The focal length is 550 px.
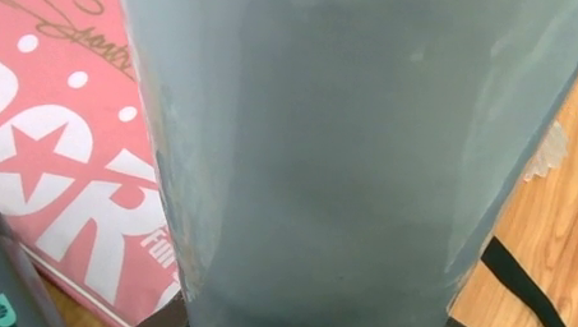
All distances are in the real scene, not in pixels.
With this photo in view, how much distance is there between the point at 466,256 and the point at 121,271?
36.3cm

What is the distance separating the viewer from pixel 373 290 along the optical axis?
6.7 cm

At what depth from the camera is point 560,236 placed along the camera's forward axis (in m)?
0.391

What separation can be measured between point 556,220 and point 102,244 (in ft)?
1.104

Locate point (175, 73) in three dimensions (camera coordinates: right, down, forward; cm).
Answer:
(-1.1, -0.9, 5.6)

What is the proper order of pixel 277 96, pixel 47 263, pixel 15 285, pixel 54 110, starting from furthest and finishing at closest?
pixel 54 110 → pixel 47 263 → pixel 15 285 → pixel 277 96

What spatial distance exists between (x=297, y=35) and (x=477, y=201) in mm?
29

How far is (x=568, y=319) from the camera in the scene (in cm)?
36.2

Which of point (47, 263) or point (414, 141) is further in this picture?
point (47, 263)

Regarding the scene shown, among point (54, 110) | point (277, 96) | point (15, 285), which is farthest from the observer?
point (54, 110)

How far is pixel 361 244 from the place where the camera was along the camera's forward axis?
0.201 feet

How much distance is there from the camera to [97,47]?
1.648 feet

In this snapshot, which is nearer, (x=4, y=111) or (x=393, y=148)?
(x=393, y=148)

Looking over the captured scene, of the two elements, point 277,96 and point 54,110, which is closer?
point 277,96

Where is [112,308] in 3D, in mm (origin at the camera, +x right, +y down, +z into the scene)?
(-124, 103, 387)

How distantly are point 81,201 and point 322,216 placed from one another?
16.12 inches

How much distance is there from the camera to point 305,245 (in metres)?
0.062

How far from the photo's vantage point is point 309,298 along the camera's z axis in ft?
0.221

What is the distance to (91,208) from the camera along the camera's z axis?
42.7cm

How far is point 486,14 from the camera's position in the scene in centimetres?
4.6

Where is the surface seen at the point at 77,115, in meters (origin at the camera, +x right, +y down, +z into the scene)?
(-0.178, -0.039, 0.476)

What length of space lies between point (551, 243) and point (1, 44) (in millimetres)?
496

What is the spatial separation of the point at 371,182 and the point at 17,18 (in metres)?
0.552
